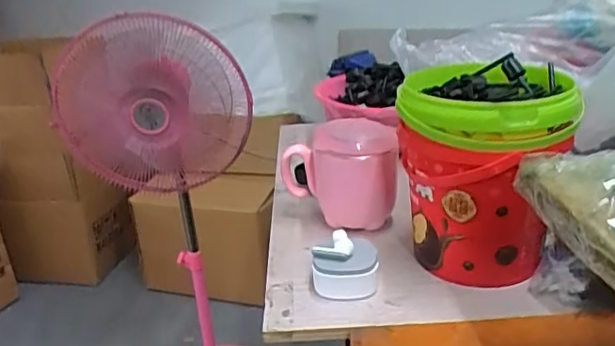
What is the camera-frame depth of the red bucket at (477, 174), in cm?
48.2
